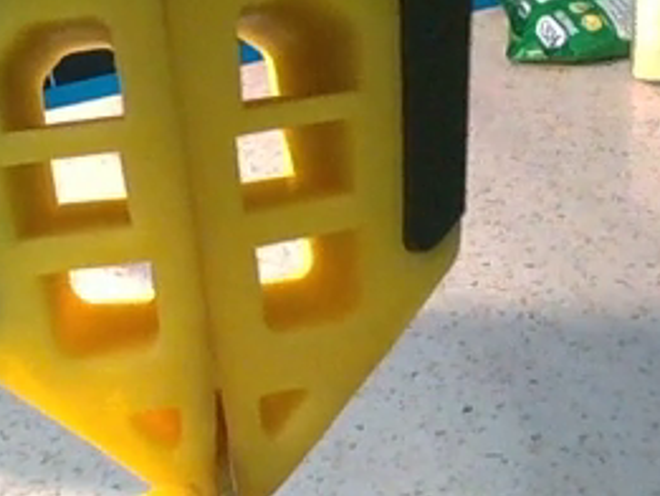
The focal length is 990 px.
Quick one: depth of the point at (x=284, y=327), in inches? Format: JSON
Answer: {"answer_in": 3.8}
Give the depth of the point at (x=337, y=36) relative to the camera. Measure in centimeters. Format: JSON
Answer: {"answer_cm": 8.7}
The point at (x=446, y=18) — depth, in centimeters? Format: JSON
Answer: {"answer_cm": 8.6}
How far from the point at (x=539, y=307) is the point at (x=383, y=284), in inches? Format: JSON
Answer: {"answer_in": 13.3}
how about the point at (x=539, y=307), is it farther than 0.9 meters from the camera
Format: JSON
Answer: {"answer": false}
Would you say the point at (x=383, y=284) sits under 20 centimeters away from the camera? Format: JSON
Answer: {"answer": true}
